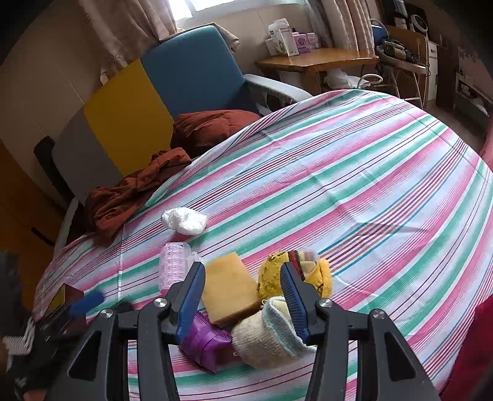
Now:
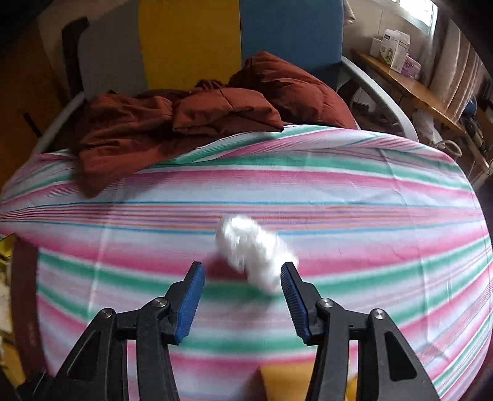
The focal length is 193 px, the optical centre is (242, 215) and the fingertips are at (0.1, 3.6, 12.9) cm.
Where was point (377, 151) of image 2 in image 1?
[259, 133]
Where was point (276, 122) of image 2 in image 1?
[185, 160]
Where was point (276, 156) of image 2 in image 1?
[192, 177]
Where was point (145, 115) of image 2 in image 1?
[122, 190]
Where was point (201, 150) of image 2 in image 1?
[155, 194]
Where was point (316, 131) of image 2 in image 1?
[209, 150]
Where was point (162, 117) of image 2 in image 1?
[131, 187]
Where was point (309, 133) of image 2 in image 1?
[205, 154]
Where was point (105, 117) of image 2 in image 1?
[102, 200]
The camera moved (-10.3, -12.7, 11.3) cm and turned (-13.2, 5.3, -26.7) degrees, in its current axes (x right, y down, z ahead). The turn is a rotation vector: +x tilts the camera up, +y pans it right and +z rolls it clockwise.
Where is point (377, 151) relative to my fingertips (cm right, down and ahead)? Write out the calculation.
Match in image 1: (259, 133)
Lens distortion: too large to triangulate
Depth by eye ≈ 21.7 cm
Right of the camera ≈ 19.6 cm
Down from the camera ≈ -9.3 cm
Offset = (right, down, depth) - fingertips = (19.6, -9.3, 21.7) - (0.1, 3.6, 12.9) = (19.5, -12.9, 8.8) cm
Between the fingers? no
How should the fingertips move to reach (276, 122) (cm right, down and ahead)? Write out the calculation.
Match in image 1: (185, 160)
Lens distortion: too large to triangulate
Depth by eye ≈ 19.8 cm
Right of the camera ≈ 3.8 cm
Down from the camera ≈ -10.6 cm
Offset = (right, down, depth) - fingertips = (3.8, -10.6, 19.8) - (0.1, 3.6, 12.9) = (3.7, -14.2, 6.9) cm
Between the fingers? no
